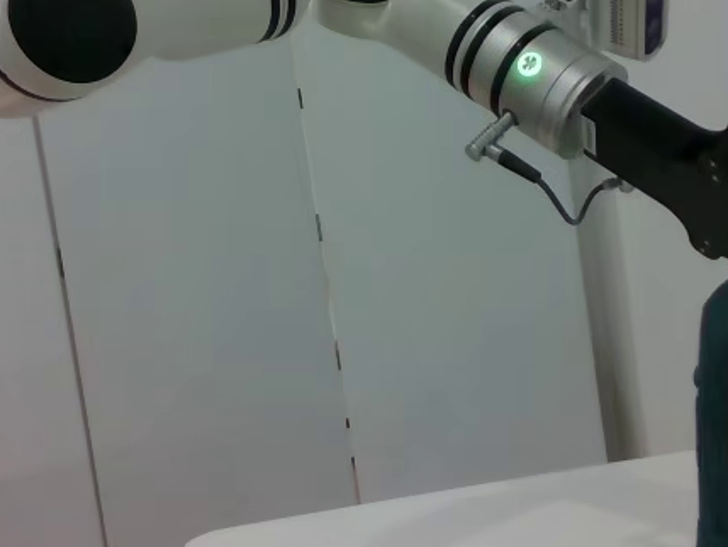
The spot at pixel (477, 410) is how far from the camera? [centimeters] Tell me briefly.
165cm from the camera.
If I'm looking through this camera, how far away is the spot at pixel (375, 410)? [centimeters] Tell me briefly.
Approximately 167cm.
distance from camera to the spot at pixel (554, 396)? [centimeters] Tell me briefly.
162cm from the camera.
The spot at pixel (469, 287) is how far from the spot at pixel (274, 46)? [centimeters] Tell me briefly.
Roughly 49cm.
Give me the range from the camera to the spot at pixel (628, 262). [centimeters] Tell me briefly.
Approximately 145cm.
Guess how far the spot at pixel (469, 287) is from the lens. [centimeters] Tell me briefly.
161cm from the camera.
